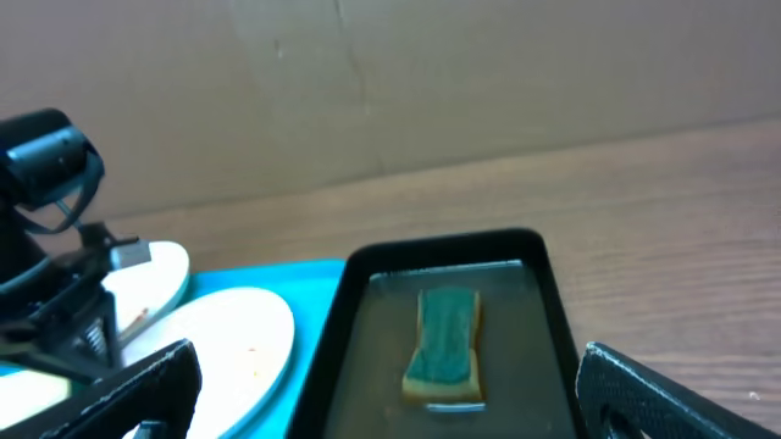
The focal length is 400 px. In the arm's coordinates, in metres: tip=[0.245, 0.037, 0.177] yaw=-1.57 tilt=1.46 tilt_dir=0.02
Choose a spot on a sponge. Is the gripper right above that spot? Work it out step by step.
Sponge: at (441, 379)
Spot straight below the gripper: below the image
Gap right in the image: about 0.000 m
Gap up in the image: about 0.110 m
Image right, in the arm's axes = (cos(yaw), sin(yaw)) = (cos(-1.57), sin(-1.57)) = (0.001, -1.000)
Image up, in the arm's axes = (-sin(yaw), cos(yaw)) = (1.000, 0.001)
Move = gap right * image right + gap up * image up = 0.000 * (0.001, -1.000) + 0.110 * (1.000, 0.001) = (0.110, 0.000) m
Target = tip + move = (0.245, 0.037) + (0.110, 0.000) = (0.355, 0.037) m
Length of the move = sqrt(0.110^2 + 0.000^2) = 0.110 m
Lined up (within 0.02 m)? 0.110 >= 0.02, so no
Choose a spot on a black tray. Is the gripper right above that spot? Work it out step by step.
Black tray: at (350, 404)
Spot straight below the gripper: below the image
Gap right in the image: about -0.072 m
Gap up in the image: about 0.120 m
Image right, in the arm's axes = (cos(yaw), sin(yaw)) = (cos(-1.57), sin(-1.57)) = (0.001, -1.000)
Image up, in the arm's axes = (-sin(yaw), cos(yaw)) = (1.000, 0.001)
Move = gap right * image right + gap up * image up = -0.072 * (0.001, -1.000) + 0.120 * (1.000, 0.001) = (0.120, 0.072) m
Target = tip + move = (0.245, 0.037) + (0.120, 0.072) = (0.365, 0.109) m
Length of the move = sqrt(0.120^2 + 0.072^2) = 0.140 m
Lined up (within 0.02 m)? 0.140 >= 0.02, so no
